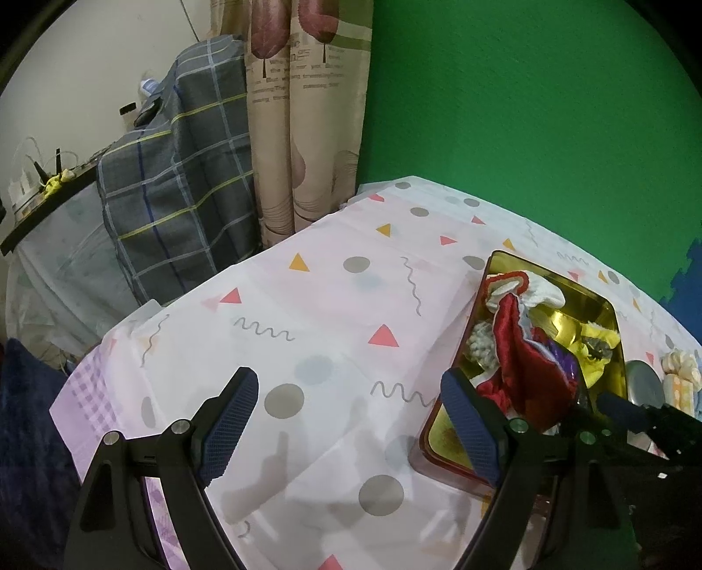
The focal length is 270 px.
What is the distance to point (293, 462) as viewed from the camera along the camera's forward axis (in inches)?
6.57

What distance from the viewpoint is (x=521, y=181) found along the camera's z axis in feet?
1.289

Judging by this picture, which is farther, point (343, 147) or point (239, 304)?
point (343, 147)

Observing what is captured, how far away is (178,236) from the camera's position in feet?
1.736

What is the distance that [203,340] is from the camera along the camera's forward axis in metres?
0.240

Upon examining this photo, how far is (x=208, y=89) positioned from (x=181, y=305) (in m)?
0.541

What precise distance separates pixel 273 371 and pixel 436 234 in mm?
286

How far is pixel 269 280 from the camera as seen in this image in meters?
0.302

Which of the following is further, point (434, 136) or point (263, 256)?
point (434, 136)

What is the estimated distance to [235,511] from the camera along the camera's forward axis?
0.443 feet

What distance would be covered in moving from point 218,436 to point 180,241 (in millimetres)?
612

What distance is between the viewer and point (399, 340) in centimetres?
24.3

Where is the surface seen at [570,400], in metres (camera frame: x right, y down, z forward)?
(0.144, 0.067, 0.123)

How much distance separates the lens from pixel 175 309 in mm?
266

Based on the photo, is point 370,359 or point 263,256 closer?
point 370,359

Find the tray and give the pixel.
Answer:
(443, 443)

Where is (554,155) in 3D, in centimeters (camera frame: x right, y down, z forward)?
(35.7, -24.8, 32.1)

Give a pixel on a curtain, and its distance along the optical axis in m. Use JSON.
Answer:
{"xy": [299, 114], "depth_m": 0.344}

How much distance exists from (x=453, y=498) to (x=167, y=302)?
72.7 cm
